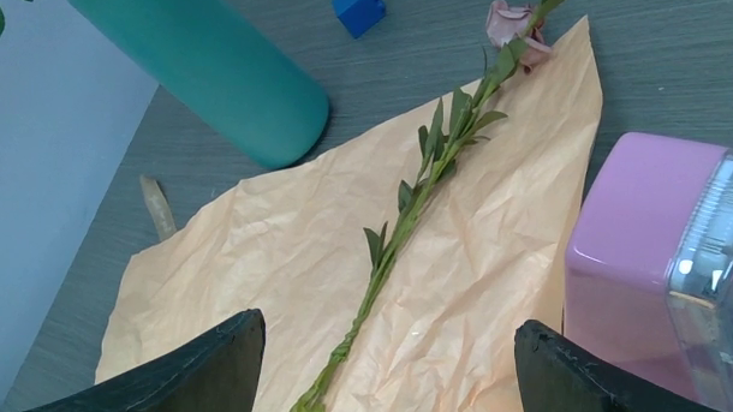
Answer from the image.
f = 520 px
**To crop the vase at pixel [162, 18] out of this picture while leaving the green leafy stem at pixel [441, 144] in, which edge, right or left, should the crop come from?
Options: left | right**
left

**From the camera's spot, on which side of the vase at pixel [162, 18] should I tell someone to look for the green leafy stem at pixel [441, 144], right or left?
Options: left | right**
right

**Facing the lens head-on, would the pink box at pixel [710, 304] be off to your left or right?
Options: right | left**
left

